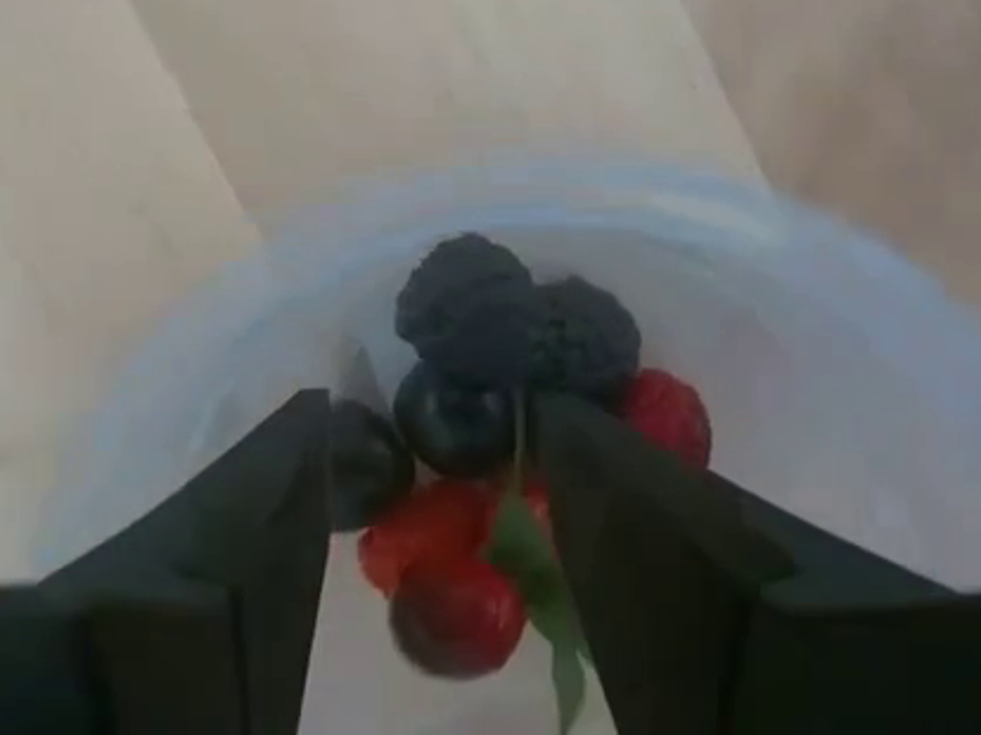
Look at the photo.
Are my fingertips within 1.1 cm of the dark berry seen at (453, 416)?
No
Are my fingertips within 2 cm of the small red fruit seen at (685, 430)?
No
